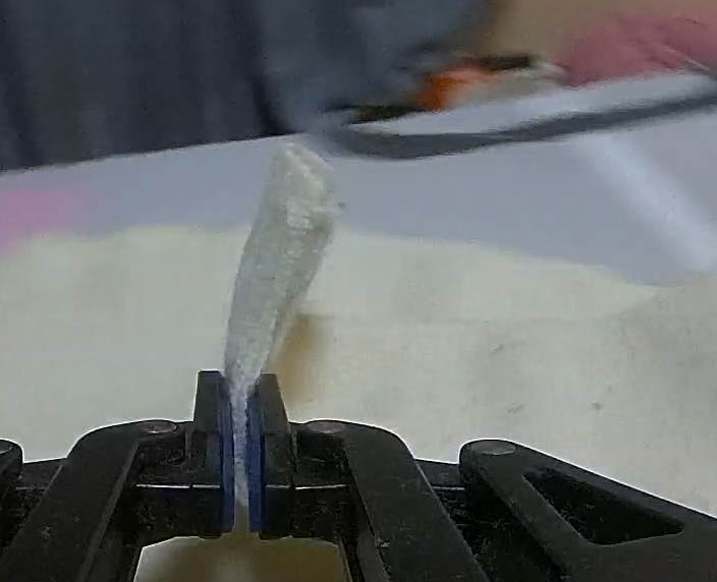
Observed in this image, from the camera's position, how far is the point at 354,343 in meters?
0.228

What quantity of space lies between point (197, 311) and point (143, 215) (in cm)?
7.5

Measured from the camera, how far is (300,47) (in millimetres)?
1123

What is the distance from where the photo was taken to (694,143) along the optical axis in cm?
33.8

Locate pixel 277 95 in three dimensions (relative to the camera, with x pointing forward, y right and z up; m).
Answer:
(1.153, -0.123, 0.304)

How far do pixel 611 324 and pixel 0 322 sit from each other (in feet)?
0.694

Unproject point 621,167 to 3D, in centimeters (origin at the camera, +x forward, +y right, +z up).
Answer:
(32.5, 12.0, 5.2)

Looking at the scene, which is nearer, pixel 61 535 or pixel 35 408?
pixel 61 535

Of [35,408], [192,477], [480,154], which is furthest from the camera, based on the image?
[480,154]

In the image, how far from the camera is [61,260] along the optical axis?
0.916 feet

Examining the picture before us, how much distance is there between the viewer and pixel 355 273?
10.59 inches

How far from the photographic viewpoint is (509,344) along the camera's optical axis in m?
0.236

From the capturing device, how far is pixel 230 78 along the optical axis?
1181 millimetres

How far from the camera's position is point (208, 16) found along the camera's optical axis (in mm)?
1120

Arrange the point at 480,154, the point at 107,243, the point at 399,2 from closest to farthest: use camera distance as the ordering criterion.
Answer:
the point at 107,243 < the point at 480,154 < the point at 399,2

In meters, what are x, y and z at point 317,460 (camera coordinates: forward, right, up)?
(0.103, -0.005, -0.023)

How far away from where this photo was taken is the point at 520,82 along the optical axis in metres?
1.214

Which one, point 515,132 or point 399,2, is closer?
point 515,132

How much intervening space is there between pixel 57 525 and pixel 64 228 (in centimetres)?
25.4

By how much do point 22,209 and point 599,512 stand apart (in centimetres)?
30.2

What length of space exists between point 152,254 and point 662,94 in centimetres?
28.0

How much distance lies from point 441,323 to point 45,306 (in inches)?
5.52
